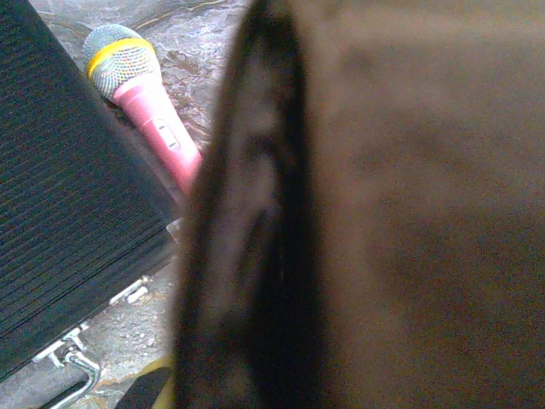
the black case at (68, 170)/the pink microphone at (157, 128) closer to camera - the black case
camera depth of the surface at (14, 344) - 168 mm
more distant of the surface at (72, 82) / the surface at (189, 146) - the surface at (189, 146)
